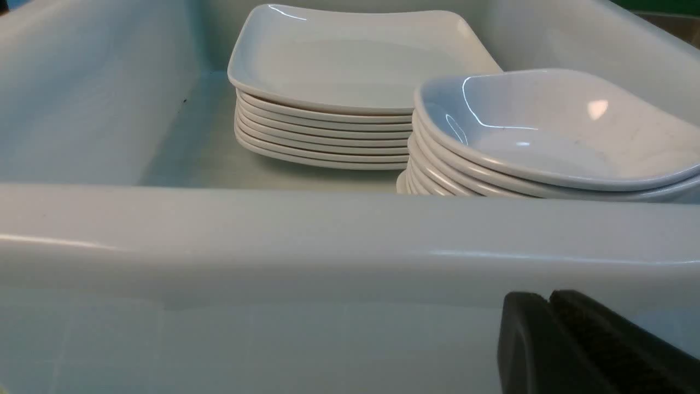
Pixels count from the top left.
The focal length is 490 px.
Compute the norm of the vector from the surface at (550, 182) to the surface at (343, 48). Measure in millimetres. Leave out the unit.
337
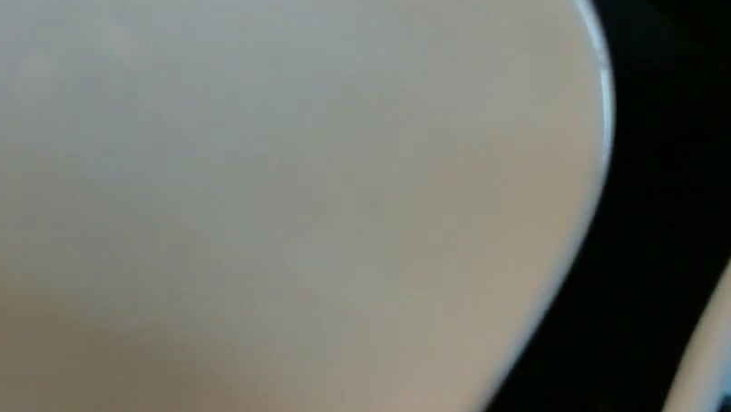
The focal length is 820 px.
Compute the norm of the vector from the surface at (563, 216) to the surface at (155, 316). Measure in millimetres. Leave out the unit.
63
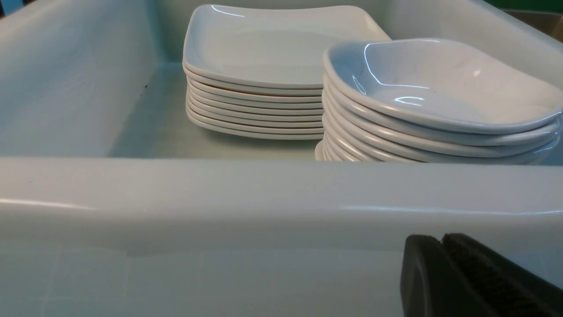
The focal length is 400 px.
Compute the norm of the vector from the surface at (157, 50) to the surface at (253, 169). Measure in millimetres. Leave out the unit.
489
